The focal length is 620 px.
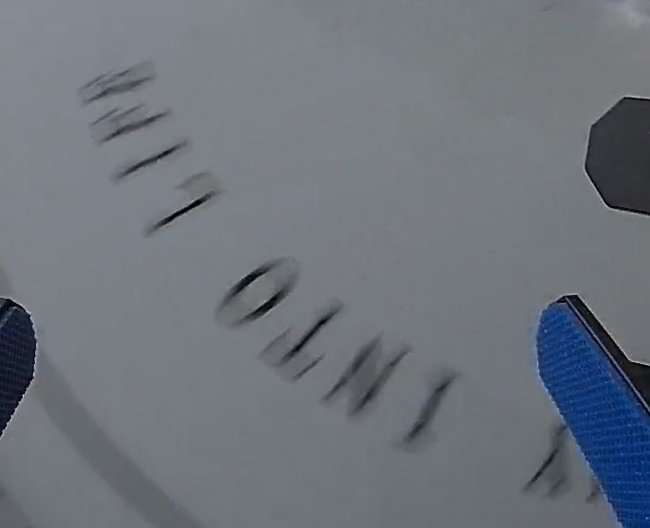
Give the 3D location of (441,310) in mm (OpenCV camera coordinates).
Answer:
(39, 16, 207)

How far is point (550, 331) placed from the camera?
107mm

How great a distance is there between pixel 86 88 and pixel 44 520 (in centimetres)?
16.8

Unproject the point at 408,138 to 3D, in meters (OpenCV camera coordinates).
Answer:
(0.033, -0.049, 0.242)

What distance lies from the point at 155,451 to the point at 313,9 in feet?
0.677

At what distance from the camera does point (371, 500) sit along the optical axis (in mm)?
174

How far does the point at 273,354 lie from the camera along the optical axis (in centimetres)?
19.3

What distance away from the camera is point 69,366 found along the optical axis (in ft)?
0.593

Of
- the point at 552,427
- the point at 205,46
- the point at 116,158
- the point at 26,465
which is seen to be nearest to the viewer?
the point at 26,465

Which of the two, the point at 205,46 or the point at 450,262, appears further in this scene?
the point at 205,46

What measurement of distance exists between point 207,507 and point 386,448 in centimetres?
5.5

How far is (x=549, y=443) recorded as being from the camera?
18.7 centimetres

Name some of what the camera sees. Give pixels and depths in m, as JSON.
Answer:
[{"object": "round grey table", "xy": [287, 70], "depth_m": 0.252}]

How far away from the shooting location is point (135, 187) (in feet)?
0.708

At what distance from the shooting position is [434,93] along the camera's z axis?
0.256 metres

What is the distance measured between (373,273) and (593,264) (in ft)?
0.282

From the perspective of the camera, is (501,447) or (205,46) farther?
(205,46)

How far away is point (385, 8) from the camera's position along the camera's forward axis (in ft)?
0.922
